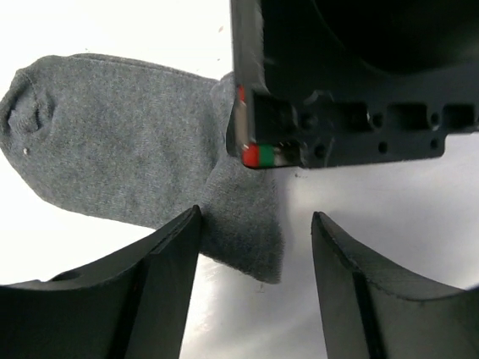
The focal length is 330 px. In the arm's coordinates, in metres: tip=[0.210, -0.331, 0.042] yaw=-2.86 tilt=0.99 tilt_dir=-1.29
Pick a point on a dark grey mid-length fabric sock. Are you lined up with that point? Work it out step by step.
Dark grey mid-length fabric sock: pixel (115, 138)
Where the gripper would land if it went straight down: (258, 217)
Gap right in the picture ≈ -0.080 m
Gap up in the picture ≈ 0.042 m
Picture right, in the arm's axes = (cos(yaw), sin(yaw)) = (cos(-2.86), sin(-2.86)) = (-0.961, -0.278)
Picture up, in the arm's axes = (-sin(yaw), cos(yaw)) = (0.278, -0.961)
Move = gap right × picture right + gap up × picture up = -0.080 × (-0.961, -0.278) + 0.042 × (0.278, -0.961) = (0.089, -0.018) m
Target = tip + move = (0.210, -0.331) + (0.089, -0.018) = (0.299, -0.349) m
Length of the move = √(0.089² + (-0.018)²) = 0.091 m
Lined up (within 0.02 m)? 0.091 ≥ 0.02, so no
